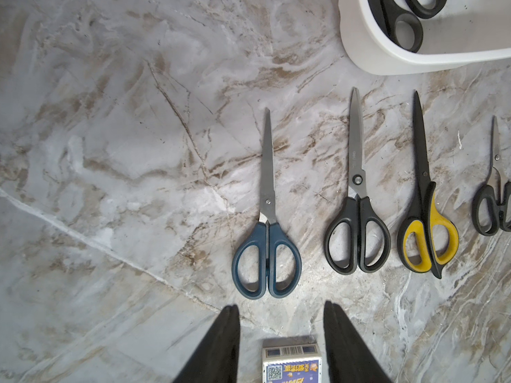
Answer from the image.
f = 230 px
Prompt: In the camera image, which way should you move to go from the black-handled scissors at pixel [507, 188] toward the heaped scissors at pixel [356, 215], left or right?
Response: Left.

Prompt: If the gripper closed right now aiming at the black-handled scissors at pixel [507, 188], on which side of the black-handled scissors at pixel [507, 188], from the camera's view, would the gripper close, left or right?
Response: Left.

